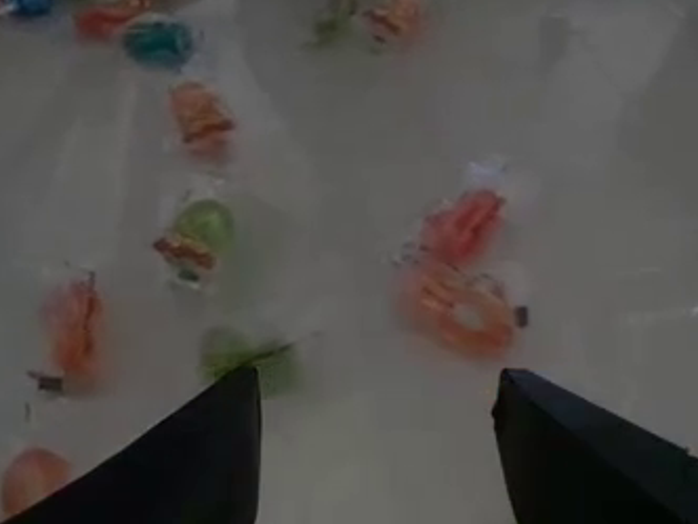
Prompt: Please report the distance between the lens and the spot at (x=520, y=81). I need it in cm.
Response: about 39.7 cm

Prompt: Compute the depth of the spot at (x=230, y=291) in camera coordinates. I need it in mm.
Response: about 292 mm

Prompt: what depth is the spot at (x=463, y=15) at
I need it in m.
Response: about 0.451 m

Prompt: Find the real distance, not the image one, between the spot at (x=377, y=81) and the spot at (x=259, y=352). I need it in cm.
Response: about 20.4 cm

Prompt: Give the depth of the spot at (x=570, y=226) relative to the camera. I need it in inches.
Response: about 12.4 in

